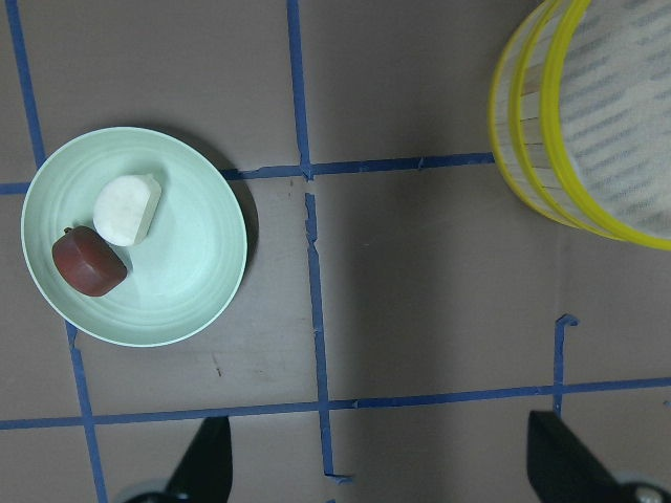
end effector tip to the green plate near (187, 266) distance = 34 centimeters
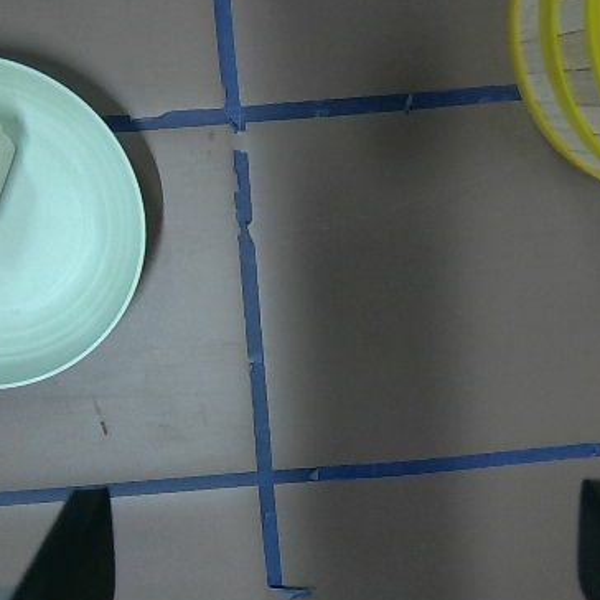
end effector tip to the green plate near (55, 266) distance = 35 centimeters
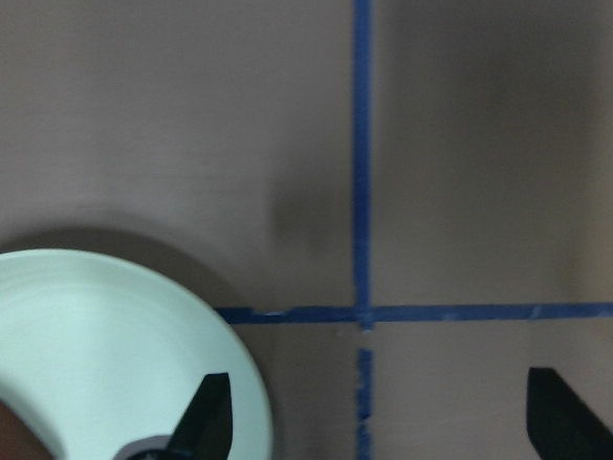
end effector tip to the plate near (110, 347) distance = 17 centimeters
